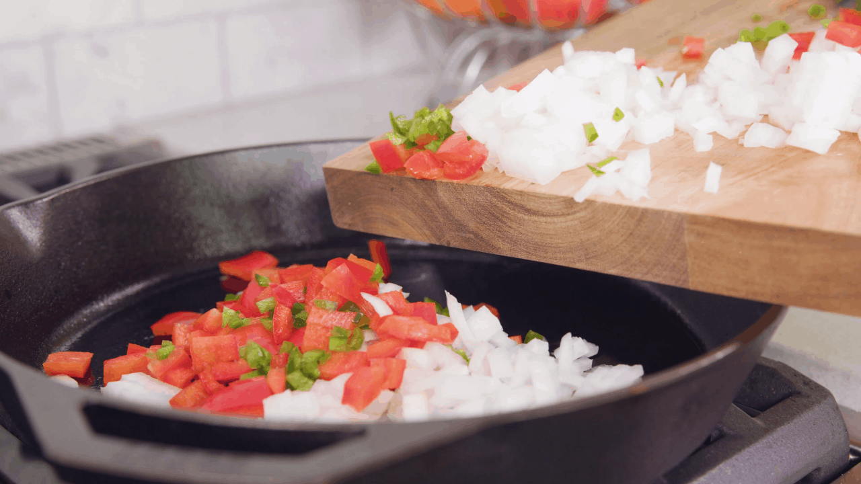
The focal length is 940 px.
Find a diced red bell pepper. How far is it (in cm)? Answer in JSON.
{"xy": [416, 329], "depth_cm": 32.9}
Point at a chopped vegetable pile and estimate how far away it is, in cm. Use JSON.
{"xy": [344, 352], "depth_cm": 32.8}
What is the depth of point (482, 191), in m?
0.335
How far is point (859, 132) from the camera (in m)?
0.330
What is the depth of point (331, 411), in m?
0.307
